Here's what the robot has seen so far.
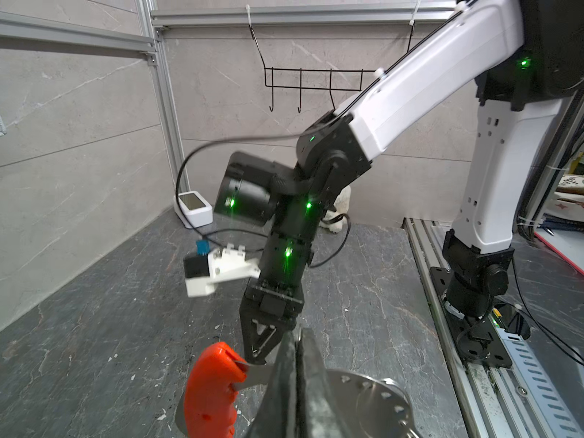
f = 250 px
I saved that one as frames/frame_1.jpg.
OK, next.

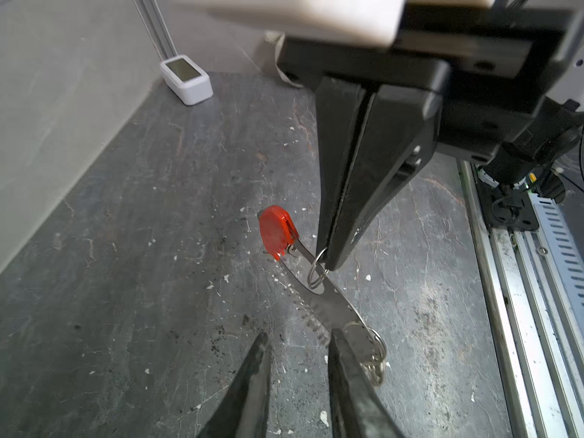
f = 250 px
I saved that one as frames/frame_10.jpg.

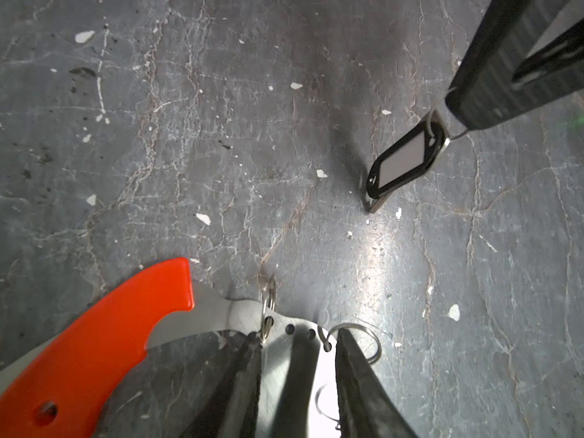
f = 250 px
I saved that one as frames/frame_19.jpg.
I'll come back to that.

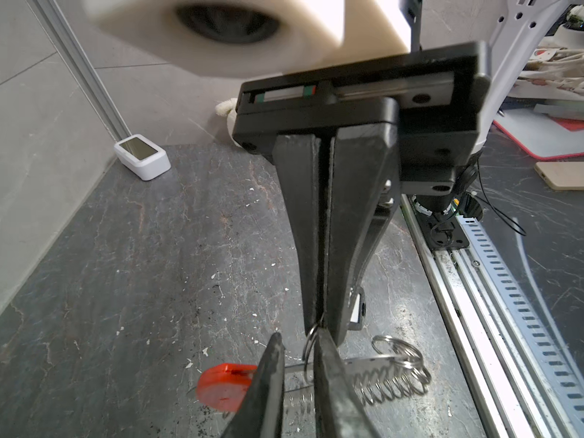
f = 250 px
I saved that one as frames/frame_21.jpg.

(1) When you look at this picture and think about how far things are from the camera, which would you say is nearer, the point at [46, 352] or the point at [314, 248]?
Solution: The point at [314, 248] is closest.
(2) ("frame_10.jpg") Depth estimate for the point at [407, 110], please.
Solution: Roughly 3.2 inches.
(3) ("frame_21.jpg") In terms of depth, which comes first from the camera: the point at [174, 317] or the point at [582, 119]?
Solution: Closer: the point at [174, 317]
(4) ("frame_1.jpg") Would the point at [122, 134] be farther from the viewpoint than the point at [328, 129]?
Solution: Yep.
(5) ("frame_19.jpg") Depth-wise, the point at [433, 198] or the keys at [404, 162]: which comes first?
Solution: The keys at [404, 162], by the look of it.
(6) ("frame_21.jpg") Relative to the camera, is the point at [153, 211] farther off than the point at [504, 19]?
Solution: Yep.
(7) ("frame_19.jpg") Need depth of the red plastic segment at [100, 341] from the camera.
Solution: 3.6 inches or so.
